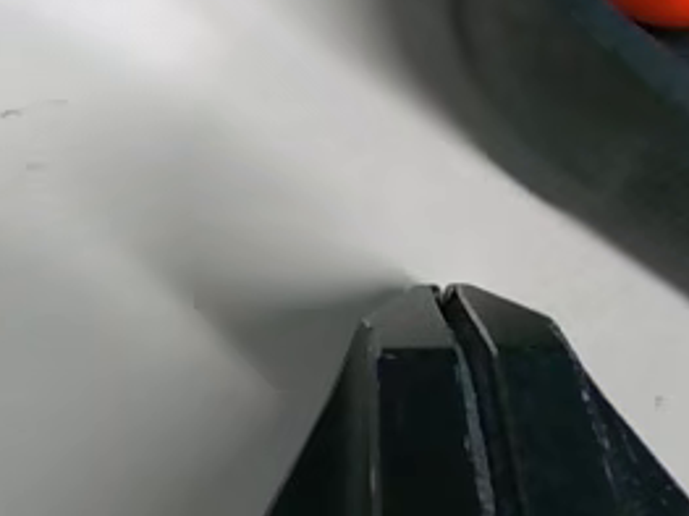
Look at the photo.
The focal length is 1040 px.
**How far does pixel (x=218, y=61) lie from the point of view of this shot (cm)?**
11.3 cm.

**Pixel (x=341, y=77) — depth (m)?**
0.114 m.

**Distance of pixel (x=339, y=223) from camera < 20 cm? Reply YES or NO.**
YES.

